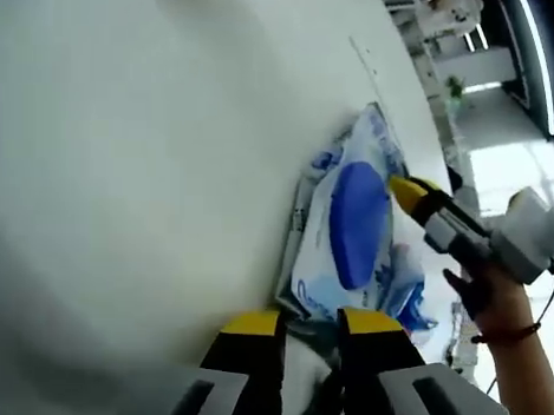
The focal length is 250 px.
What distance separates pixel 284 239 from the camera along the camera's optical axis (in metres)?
0.133

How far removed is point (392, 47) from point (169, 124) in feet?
1.890

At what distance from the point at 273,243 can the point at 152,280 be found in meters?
0.064

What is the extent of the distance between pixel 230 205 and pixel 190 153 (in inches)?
1.15

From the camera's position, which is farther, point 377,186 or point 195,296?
point 377,186

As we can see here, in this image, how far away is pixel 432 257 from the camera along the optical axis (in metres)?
0.425

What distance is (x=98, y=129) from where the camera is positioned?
0.070 meters

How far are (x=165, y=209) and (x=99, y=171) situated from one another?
0.030 m

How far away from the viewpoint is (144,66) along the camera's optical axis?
0.083 m

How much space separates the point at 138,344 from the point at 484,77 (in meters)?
6.123

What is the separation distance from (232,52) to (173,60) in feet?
0.128

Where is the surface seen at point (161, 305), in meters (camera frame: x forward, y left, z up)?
(0.082, 0.044, -0.036)

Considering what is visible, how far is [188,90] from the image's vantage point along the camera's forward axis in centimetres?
9.9

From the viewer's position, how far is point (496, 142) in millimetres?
2917

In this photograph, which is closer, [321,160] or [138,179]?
[138,179]

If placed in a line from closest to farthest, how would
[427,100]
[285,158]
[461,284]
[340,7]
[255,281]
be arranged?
[255,281], [285,158], [461,284], [340,7], [427,100]

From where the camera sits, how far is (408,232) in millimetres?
301

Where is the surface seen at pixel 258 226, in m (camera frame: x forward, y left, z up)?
(0.121, 0.009, -0.009)

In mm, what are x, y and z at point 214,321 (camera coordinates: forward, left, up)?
(96, 27, -48)

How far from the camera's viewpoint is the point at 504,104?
3.276 m

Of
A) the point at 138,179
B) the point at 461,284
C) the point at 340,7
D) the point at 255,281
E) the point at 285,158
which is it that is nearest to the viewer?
the point at 138,179

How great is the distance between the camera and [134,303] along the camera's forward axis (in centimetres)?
7.4

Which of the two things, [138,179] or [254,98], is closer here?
[138,179]
